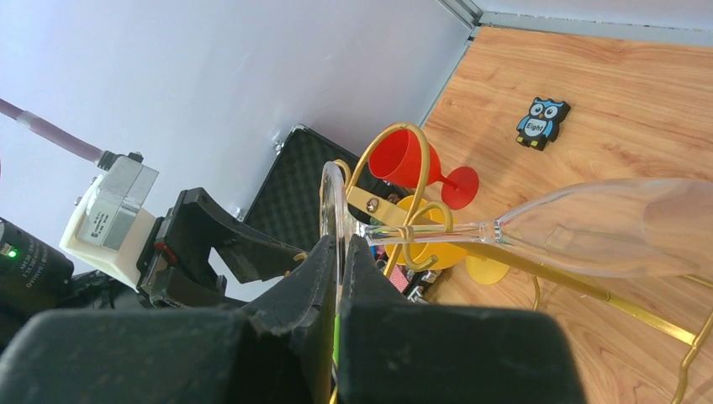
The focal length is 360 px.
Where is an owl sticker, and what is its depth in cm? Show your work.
Position in the image: (538, 128)
Edge pixels: (530, 146), (552, 100)
Size in the image = √((552 − 530)² + (146 − 100)²) = 51 px
Physical size ≈ 6.9 cm
Distance = focal length × physical size ÷ size in the image = 360 × 6.9 ÷ 51 = 48.7 cm
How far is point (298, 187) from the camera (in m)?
0.729
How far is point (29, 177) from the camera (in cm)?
59.9
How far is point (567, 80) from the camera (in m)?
0.503
